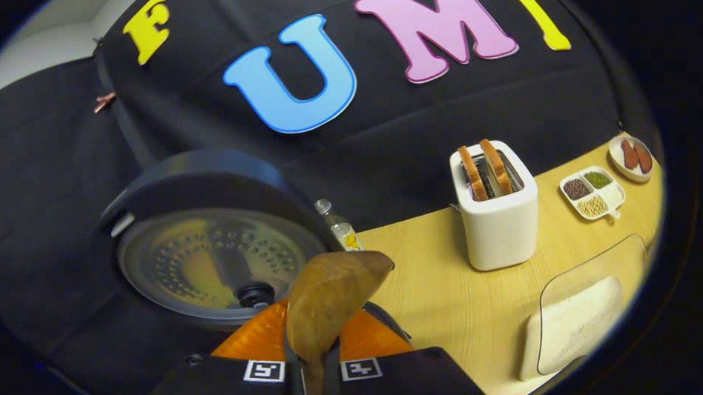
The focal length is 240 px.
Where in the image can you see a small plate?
(632,157)

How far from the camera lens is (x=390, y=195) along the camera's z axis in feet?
2.064

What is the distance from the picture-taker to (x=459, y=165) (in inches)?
16.13

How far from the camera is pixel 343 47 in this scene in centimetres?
44.7

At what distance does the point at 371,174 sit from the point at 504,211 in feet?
1.231

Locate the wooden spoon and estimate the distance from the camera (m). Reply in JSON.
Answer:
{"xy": [331, 296], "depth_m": 0.091}

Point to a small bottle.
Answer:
(340, 230)

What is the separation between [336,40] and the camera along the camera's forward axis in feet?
1.434

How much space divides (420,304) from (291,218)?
1.078 feet

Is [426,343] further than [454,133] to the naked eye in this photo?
No

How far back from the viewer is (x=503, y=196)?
0.293 m

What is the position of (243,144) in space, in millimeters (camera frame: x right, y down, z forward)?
(-289, -166, 586)

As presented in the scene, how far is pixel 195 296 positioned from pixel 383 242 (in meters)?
0.457

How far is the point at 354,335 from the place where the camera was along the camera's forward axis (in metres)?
0.096

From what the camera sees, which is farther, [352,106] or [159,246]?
[352,106]

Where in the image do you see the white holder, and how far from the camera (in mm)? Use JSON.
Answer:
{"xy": [497, 218], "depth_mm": 285}

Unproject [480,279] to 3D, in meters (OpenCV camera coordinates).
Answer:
(0.235, 0.160, 0.354)

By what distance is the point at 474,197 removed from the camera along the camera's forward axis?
33.1cm

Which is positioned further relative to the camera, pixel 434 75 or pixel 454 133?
pixel 454 133

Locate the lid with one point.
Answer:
[210, 259]

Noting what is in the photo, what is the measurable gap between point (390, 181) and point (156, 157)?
80.1 centimetres

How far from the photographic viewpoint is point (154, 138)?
1.963 ft
